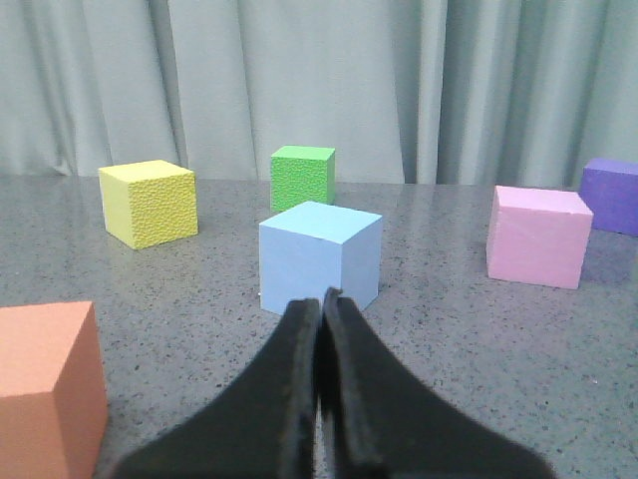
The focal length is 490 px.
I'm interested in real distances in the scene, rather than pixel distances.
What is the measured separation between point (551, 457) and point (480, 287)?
0.524 feet

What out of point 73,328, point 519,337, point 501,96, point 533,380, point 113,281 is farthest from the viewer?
point 501,96

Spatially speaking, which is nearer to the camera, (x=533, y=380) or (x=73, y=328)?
(x=73, y=328)

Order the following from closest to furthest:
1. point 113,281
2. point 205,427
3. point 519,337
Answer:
point 205,427
point 519,337
point 113,281

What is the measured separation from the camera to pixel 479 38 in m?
0.603

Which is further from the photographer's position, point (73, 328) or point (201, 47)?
point (201, 47)

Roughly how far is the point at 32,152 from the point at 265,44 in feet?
1.089

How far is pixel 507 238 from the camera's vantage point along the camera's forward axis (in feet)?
1.196

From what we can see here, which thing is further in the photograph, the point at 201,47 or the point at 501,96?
the point at 501,96

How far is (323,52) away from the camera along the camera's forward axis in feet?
1.957

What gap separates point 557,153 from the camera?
646mm

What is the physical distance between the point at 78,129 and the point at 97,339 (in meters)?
0.487

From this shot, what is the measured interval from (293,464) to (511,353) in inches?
10.06

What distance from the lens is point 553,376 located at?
0.869 ft

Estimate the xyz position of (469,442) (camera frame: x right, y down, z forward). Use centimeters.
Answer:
(1.9, 2.8, 6.2)

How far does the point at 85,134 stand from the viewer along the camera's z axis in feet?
2.047

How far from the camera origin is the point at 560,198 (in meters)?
0.379

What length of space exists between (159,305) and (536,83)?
1.772ft

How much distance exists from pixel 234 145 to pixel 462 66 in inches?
12.03

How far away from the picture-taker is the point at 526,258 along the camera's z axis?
365 millimetres

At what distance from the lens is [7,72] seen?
0.606 m

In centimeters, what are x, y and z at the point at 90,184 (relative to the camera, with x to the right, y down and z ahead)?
(-28.3, -4.1, 60.7)

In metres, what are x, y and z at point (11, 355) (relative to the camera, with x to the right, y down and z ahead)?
(-0.107, 0.048, 0.170)
